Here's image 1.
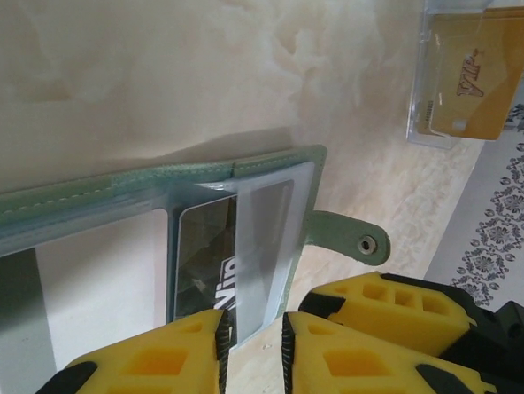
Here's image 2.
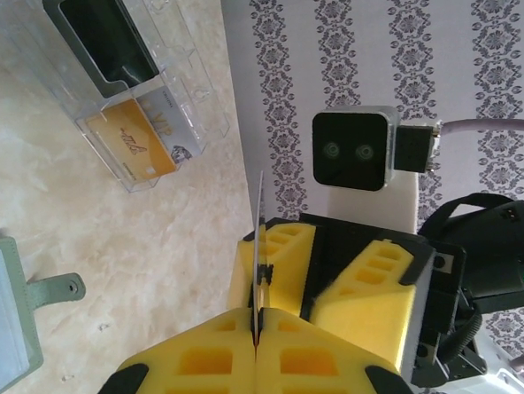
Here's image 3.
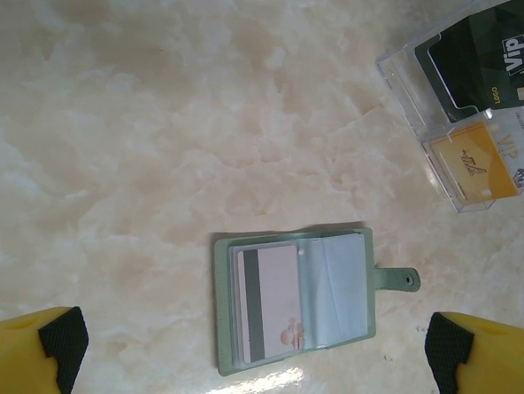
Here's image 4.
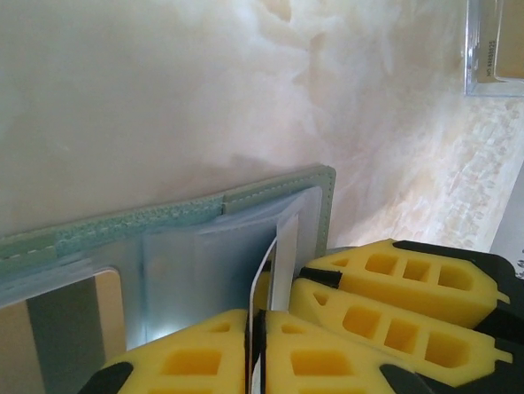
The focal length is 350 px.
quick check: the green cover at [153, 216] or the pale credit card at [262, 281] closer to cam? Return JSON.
{"result": "green cover"}
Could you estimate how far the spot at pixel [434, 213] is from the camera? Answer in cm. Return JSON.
{"result_cm": 27}
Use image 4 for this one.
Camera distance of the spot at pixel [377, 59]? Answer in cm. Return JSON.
{"result_cm": 14}
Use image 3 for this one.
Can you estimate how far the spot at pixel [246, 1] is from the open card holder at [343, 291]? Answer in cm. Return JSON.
{"result_cm": 27}
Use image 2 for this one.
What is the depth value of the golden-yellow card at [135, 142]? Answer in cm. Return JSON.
{"result_cm": 35}
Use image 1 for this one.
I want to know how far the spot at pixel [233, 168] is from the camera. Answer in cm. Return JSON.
{"result_cm": 13}
